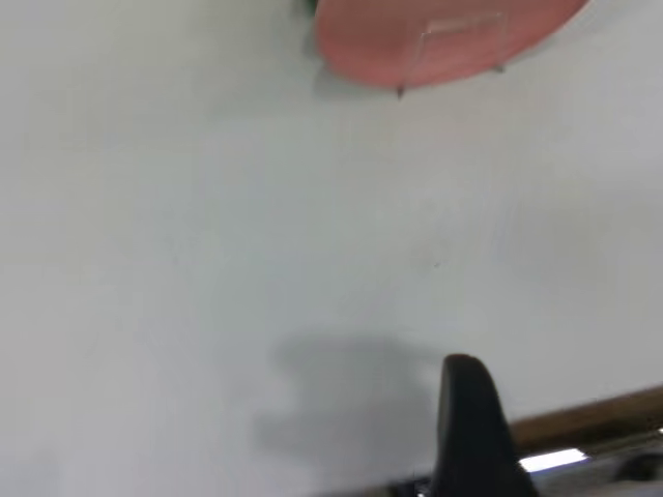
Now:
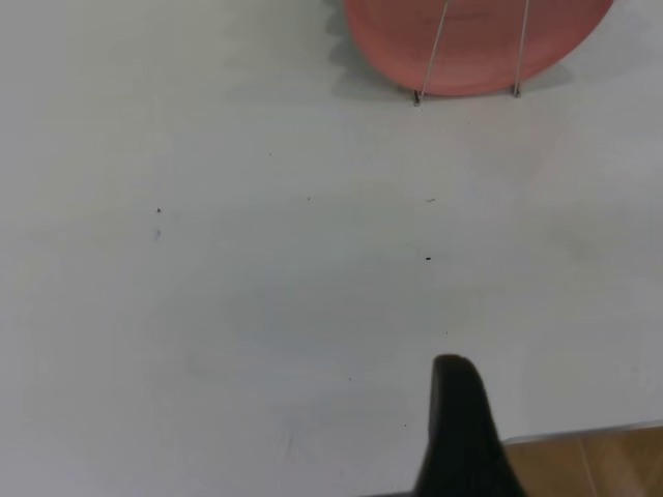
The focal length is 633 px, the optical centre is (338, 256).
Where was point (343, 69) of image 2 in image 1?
[319, 63]
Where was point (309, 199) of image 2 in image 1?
[311, 222]
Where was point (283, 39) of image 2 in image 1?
[250, 33]
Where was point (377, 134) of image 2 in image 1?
[366, 138]
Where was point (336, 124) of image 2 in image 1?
[323, 133]
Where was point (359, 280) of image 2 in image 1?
[372, 300]
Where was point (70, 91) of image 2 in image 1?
[48, 132]
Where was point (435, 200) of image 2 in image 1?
[432, 206]
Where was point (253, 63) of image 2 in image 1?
[225, 69]
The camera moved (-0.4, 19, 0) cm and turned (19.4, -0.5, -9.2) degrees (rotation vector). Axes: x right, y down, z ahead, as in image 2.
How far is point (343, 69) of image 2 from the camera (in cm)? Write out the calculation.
Match in image 1: (319, 63)
Lens distortion: small
Corrected for the turn = (319, 63) rotated by (-19.4, 0.5, 9.2) degrees = (338, 282)
Disparity in y = 282 - 69 = 213 px
Pixels from centre = 282 - 256 = 26 px
Depth = (focal length · move down - pixels from centre · move ahead) / disparity = (633 · 19 - 26 · 0) / 213 = (12027 - 0) / 213 = 12027 / 213 = 56.5 cm
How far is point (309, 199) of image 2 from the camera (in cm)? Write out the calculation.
Match in image 1: (311, 222)
Lens distortion: small
Corrected for the turn = (311, 222) rotated by (-19.4, 0.5, 9.2) degrees = (304, 437)
Disparity in y = 437 - 199 = 238 px
Pixels from centre = 437 - 256 = 181 px
Depth = (focal length · move down - pixels from centre · move ahead) / disparity = (633 · 19 - 181 · 0) / 238 = (12027 - 0) / 238 = 12027 / 238 = 50.5 cm
